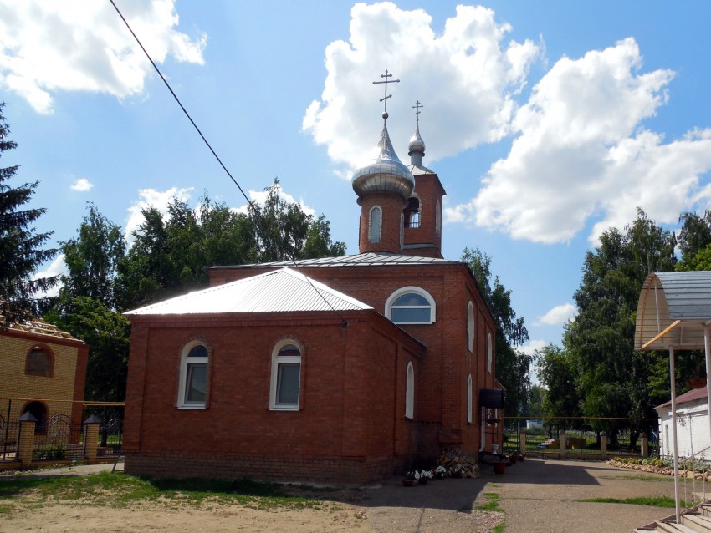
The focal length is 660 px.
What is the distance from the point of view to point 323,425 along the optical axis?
1279cm

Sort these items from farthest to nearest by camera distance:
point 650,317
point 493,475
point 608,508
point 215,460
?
point 493,475
point 215,460
point 608,508
point 650,317

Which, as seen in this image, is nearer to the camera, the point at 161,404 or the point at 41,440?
the point at 161,404

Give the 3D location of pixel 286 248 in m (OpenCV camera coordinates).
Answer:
(-3.85, -1.00, 36.81)

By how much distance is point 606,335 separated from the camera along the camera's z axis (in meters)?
33.5

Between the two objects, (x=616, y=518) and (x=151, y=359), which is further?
(x=151, y=359)

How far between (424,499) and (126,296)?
24239 millimetres

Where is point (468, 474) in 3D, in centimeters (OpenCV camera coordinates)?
(271, 503, 1591)

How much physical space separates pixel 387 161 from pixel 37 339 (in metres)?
13.5

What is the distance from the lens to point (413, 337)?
57.0 feet

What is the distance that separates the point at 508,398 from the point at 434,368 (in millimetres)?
22700

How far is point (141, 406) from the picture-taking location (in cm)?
1388

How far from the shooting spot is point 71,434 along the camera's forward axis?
2247 centimetres

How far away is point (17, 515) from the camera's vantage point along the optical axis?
30.0 ft

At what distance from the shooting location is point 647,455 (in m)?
28.1

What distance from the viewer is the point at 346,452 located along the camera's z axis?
12438 millimetres

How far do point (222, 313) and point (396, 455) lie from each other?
5119mm

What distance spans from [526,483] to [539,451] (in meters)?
17.0

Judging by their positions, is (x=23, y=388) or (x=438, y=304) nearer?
(x=438, y=304)

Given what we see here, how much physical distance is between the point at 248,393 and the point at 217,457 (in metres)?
1.40

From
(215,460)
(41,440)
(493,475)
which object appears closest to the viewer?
(215,460)

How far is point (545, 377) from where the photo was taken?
41375 millimetres

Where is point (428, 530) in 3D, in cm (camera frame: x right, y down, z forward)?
(100, 361, 903)
